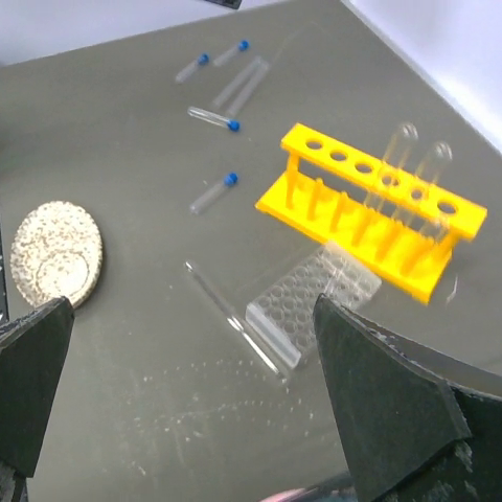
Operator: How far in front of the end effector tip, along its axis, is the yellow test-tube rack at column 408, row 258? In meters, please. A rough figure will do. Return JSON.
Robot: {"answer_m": 0.21}
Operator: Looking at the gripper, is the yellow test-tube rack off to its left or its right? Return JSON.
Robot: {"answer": "right"}
